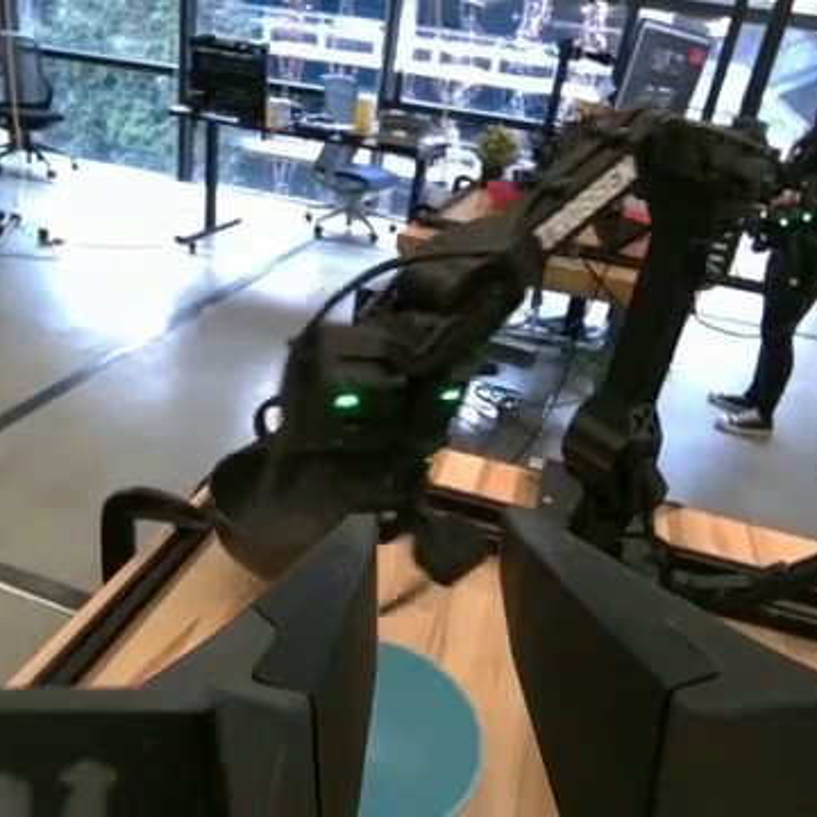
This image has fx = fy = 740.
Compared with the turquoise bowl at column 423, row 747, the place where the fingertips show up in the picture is higher.
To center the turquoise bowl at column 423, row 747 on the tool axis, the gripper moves 25mm to the right and 318mm down.
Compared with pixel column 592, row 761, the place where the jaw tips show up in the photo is higher.
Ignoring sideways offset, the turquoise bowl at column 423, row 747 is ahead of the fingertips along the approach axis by 286mm.
